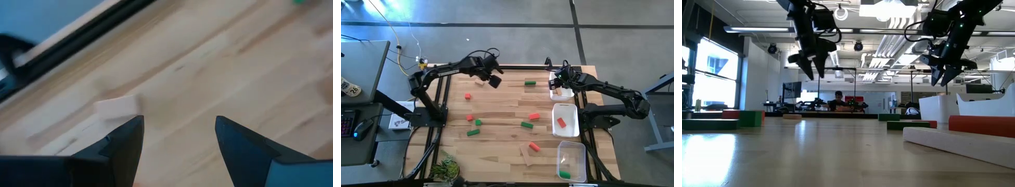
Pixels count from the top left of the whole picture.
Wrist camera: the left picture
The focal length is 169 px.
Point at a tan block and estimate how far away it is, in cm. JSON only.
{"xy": [117, 106], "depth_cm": 24.5}
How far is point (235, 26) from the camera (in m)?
0.255
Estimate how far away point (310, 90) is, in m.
0.250
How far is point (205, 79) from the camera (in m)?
0.256
